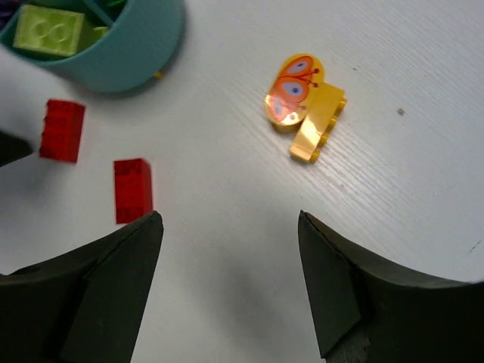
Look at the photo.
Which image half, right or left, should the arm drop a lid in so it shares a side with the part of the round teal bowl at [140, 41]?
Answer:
left
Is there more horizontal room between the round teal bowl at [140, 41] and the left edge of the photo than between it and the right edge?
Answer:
no
